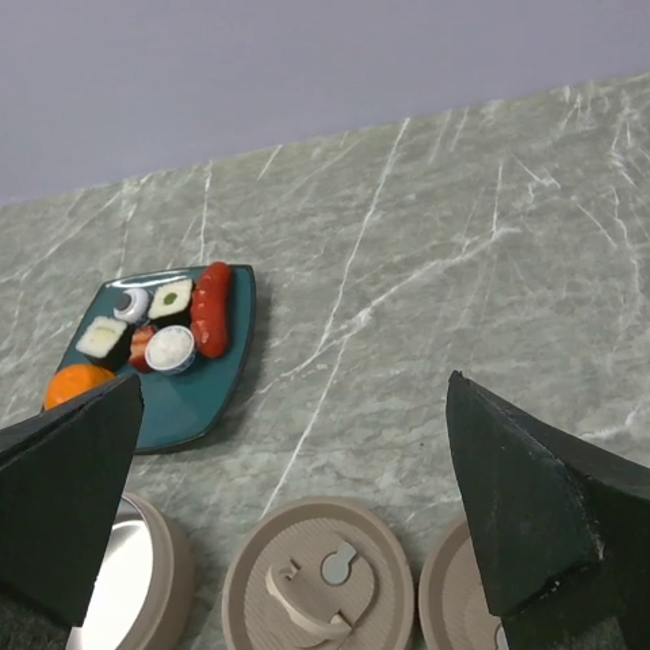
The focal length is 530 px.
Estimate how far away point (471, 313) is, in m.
0.409
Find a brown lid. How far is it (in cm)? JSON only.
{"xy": [318, 576], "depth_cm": 31.2}
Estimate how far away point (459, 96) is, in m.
0.565
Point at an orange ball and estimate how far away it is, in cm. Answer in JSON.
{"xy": [77, 378], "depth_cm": 43.8}
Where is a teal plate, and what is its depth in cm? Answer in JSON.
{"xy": [183, 405], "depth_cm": 42.2}
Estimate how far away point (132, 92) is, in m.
0.606
